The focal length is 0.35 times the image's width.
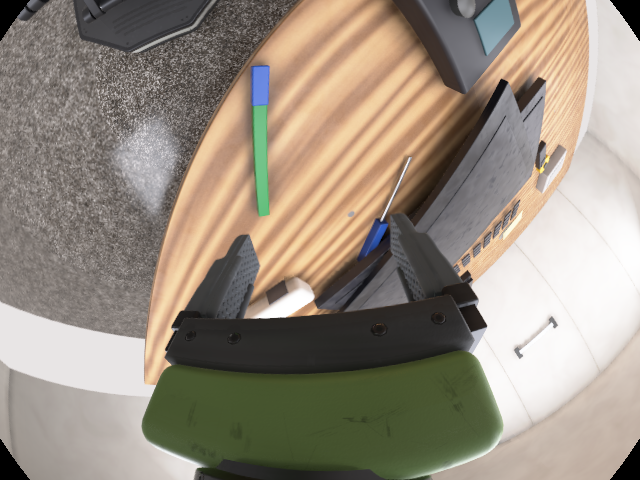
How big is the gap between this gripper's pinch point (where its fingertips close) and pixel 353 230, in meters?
0.354

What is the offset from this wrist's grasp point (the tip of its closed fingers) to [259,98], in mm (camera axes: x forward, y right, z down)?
(68, -71, -166)

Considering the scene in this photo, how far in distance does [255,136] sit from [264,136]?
0.46 inches

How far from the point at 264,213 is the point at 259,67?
0.217 meters

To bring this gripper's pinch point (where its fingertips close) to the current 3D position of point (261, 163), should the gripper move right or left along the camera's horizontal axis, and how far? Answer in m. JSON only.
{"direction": "left", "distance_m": 0.080}

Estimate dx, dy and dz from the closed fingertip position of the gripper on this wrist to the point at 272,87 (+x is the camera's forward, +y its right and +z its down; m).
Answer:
(0.080, -0.060, -0.191)

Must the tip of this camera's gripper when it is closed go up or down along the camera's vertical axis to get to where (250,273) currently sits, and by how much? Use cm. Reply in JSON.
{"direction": "down", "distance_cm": 2.1}

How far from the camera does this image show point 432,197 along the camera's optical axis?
405mm

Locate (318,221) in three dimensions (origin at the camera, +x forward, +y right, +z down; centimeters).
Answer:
(43.7, -0.3, -3.6)

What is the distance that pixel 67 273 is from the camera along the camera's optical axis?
87.0 centimetres

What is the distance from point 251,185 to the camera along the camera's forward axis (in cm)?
32.5

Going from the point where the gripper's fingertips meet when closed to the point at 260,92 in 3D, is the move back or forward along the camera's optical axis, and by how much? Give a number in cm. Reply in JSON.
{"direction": "forward", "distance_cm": 6.4}

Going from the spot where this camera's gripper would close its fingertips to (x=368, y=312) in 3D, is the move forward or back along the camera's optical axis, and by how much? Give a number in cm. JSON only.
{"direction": "back", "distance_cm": 9.0}

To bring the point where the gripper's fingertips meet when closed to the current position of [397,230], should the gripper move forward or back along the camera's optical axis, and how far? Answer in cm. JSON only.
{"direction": "back", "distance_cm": 2.6}

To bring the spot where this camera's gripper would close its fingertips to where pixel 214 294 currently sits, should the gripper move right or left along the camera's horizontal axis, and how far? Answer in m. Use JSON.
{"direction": "left", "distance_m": 0.051}

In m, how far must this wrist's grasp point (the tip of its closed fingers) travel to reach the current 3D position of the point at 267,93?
0.194

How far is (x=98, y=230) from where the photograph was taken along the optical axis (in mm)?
860

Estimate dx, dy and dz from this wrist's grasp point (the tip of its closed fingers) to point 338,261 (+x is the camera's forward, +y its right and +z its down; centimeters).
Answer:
(41.2, 4.6, 5.3)

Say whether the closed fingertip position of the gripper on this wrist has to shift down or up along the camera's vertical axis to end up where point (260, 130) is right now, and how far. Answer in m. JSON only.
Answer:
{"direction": "up", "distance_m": 0.138}
